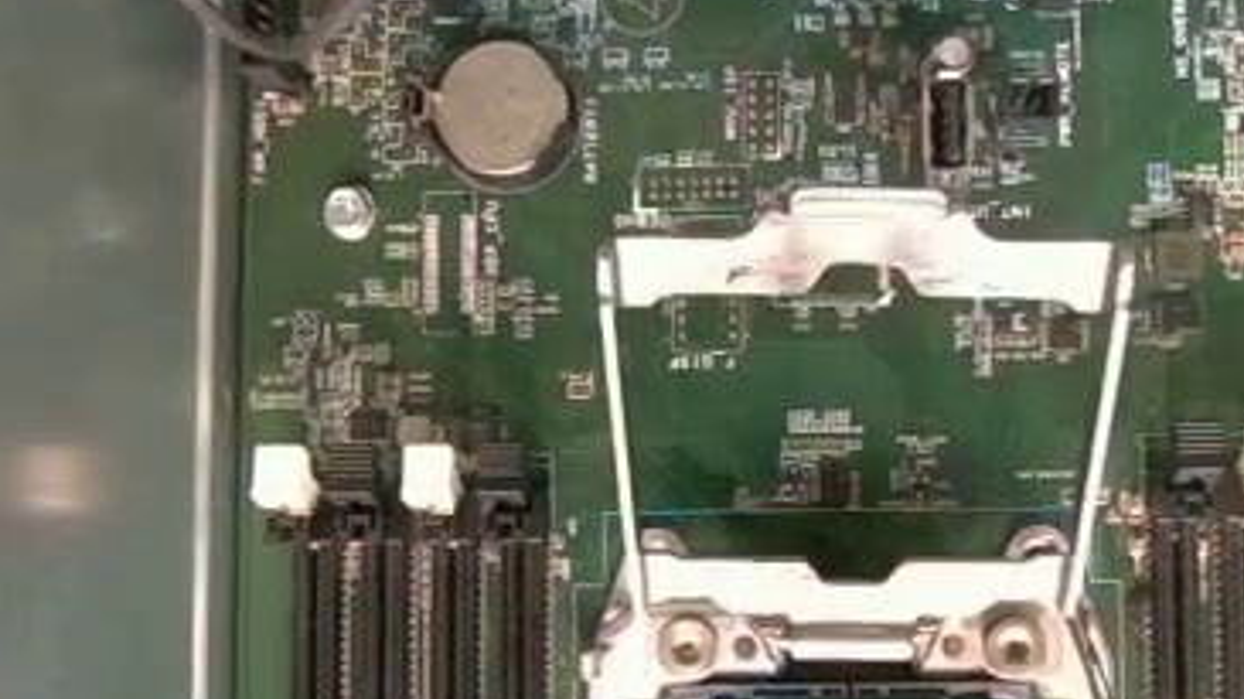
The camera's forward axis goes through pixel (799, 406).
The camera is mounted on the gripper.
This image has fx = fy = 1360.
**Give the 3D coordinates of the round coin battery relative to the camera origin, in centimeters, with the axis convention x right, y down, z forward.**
[-4.3, -4.4, 19.8]

